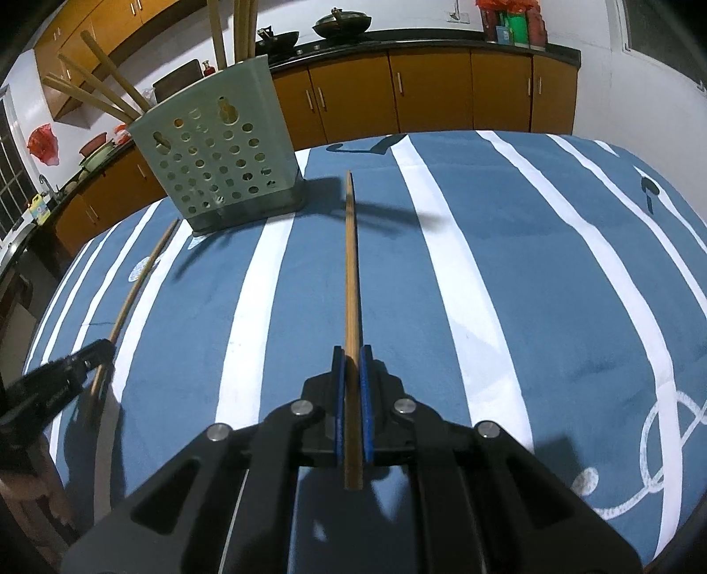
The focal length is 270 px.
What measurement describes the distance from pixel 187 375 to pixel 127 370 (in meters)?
0.078

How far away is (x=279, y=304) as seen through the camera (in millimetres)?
173

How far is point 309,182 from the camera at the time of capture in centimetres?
27.4

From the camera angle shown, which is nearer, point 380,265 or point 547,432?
point 547,432

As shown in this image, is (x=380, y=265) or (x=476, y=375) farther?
(x=380, y=265)

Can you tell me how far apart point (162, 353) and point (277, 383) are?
4.19 inches

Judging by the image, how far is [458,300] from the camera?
150 millimetres

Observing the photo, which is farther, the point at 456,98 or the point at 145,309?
the point at 456,98

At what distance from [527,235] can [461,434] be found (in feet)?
0.556

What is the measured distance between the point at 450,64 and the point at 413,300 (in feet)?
4.654

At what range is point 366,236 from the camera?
20.1 centimetres

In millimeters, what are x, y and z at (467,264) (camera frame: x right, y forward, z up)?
(76, 165, 15)

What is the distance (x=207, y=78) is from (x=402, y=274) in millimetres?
204

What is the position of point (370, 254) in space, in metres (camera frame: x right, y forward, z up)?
(0.013, 0.187, 0.023)

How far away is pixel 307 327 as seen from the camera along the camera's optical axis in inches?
6.23

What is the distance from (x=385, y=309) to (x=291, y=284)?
0.068 meters

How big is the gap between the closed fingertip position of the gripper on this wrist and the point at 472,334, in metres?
0.065

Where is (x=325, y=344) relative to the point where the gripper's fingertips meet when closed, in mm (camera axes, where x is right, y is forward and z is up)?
(-15, 19, 5)

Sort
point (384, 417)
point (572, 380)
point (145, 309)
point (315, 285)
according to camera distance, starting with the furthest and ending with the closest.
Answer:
point (145, 309), point (315, 285), point (572, 380), point (384, 417)

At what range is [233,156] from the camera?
7.66 inches

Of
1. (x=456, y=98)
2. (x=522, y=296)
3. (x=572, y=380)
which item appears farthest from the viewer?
(x=456, y=98)

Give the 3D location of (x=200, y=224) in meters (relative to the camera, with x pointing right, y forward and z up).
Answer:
(-0.158, 0.248, 0.067)

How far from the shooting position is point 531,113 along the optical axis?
1062mm

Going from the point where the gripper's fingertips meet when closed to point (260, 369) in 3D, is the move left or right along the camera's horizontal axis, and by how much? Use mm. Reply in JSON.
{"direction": "left", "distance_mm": 54}

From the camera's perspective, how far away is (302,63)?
93.4 cm

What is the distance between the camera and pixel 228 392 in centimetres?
13.8

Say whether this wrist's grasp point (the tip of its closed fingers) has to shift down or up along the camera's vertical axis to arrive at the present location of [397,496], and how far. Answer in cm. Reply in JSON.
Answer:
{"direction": "down", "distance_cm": 5.5}
